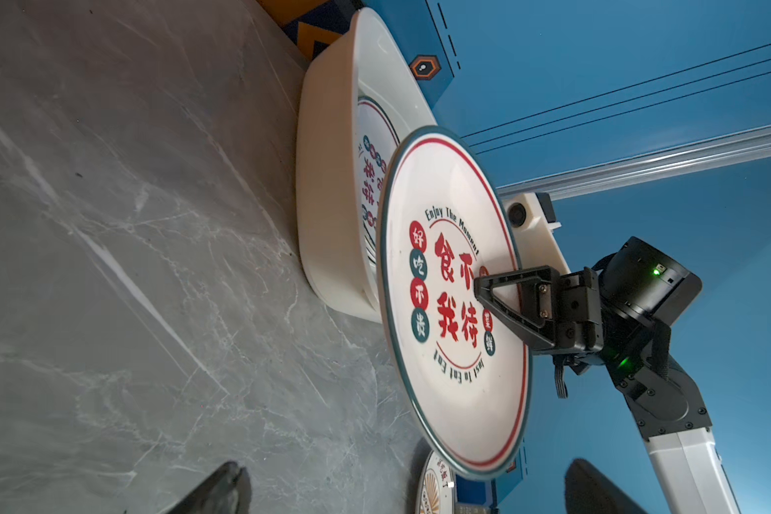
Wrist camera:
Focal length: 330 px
### From the wrist cam's point of view, where is the plate at [446, 240] relative to the gripper's aim, horizontally and vertically? Roughly is fine.
Right: 30 millimetres, then up: 14 millimetres

### Tell me the distance between the camera and the plate at [446, 240]. Roughly is fine.
226 millimetres

